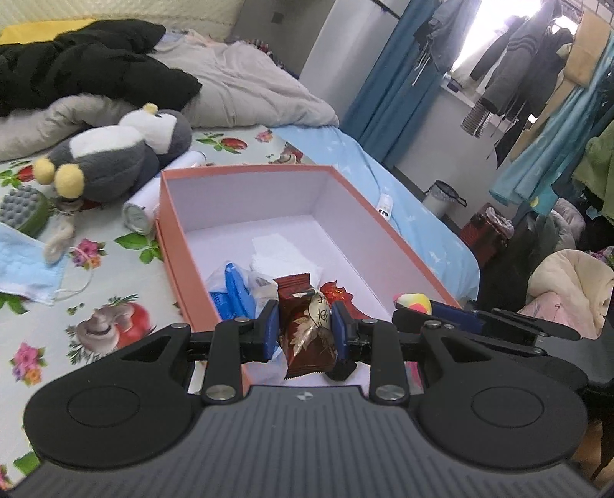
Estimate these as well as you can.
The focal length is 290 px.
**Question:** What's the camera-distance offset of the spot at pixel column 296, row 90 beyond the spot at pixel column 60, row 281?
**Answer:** 28.7 inches

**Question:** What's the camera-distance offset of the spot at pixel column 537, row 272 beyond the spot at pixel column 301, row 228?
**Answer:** 23.0 inches

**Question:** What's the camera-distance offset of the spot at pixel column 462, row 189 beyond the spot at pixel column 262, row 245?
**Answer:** 63.3 inches

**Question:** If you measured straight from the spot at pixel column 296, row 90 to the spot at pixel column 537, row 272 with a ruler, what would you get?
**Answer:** 57.0 inches

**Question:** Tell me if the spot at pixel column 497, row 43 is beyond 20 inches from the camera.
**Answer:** yep

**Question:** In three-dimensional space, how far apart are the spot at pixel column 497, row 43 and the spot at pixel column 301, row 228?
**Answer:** 64.5 inches

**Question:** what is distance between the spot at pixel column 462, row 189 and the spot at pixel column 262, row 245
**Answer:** 84.3 inches

